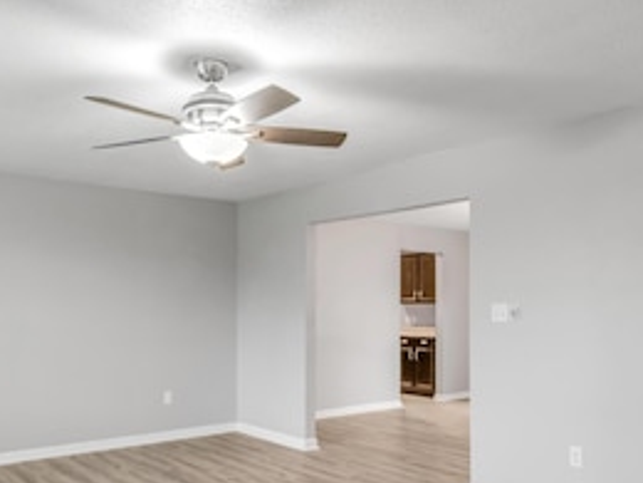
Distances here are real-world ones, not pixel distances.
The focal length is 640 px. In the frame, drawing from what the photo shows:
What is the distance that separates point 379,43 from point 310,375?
148 inches

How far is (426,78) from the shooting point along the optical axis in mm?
3355

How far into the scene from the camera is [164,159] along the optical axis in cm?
497

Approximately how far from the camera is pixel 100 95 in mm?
3488

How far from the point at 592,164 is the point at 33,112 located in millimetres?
3353

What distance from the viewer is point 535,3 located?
262 cm

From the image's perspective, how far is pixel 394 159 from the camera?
5188 mm

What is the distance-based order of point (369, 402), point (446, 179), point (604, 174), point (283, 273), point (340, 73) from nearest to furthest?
point (340, 73), point (604, 174), point (446, 179), point (283, 273), point (369, 402)

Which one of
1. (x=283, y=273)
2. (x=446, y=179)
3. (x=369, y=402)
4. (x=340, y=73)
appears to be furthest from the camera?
(x=369, y=402)

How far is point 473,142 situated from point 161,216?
3.19 meters

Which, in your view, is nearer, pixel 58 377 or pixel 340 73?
pixel 340 73

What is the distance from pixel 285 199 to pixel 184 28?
372 cm

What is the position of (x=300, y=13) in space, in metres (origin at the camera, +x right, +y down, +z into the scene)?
(-0.09, -0.86, 2.62)

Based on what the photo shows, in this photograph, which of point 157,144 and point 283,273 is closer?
point 157,144

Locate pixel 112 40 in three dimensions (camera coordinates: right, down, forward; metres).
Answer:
(-0.90, -0.84, 2.82)

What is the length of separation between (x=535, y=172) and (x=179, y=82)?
236 centimetres

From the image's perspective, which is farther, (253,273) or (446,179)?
(253,273)

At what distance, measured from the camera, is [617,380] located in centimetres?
379

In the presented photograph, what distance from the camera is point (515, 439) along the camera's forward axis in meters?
4.22

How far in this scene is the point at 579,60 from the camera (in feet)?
10.5

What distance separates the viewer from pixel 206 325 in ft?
21.7

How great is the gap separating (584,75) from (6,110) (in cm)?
315

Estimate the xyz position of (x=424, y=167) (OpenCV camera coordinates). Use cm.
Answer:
(77, -53, 505)
